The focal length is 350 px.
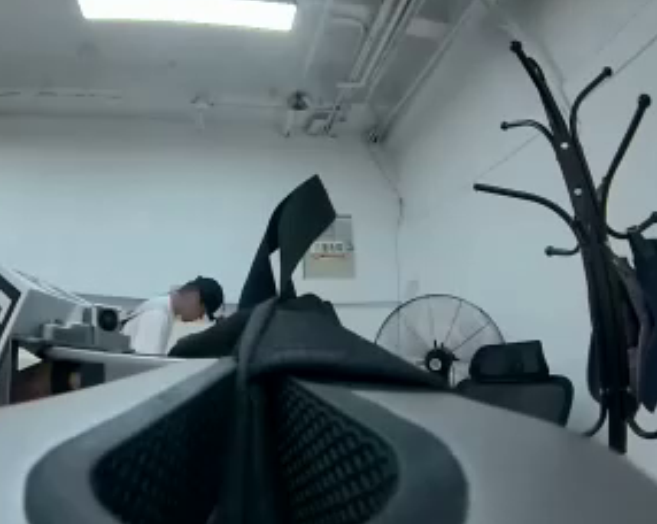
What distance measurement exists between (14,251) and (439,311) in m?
3.11

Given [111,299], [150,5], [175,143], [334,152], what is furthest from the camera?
[334,152]

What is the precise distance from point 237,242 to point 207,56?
1.45 meters

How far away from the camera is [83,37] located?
1751 millimetres

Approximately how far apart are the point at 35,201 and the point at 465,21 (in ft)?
11.43

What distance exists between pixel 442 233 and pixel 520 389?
1.38m

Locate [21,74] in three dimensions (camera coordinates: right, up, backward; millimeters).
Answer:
(-2483, 1445, -1859)

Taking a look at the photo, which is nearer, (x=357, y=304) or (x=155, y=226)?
(x=155, y=226)

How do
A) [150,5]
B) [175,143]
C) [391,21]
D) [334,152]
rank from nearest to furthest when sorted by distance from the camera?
1. [150,5]
2. [391,21]
3. [175,143]
4. [334,152]

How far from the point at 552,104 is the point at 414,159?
2283mm

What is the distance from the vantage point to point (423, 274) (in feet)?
8.99

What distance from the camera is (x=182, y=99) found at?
2.44 m

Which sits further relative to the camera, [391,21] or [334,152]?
[334,152]

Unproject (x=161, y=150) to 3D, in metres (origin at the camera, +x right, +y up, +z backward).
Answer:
(-1.370, 0.897, -2.533)

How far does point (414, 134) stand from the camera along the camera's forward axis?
2762 mm

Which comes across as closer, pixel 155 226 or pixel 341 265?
pixel 155 226

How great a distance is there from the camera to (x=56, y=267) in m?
2.15

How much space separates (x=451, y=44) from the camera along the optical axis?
2158mm

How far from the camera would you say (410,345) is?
2.27m

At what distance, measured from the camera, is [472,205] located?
2.25m

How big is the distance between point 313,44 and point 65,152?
221.6 cm

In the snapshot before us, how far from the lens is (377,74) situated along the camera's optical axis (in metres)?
2.40

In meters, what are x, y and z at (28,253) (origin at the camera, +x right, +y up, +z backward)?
(-2.274, -0.042, -2.082)
